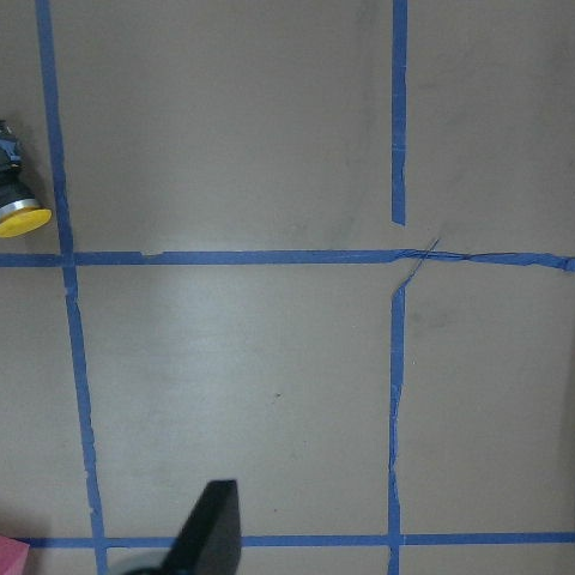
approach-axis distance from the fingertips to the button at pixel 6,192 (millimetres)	219
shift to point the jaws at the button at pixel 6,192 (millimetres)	left: 252, up: 100
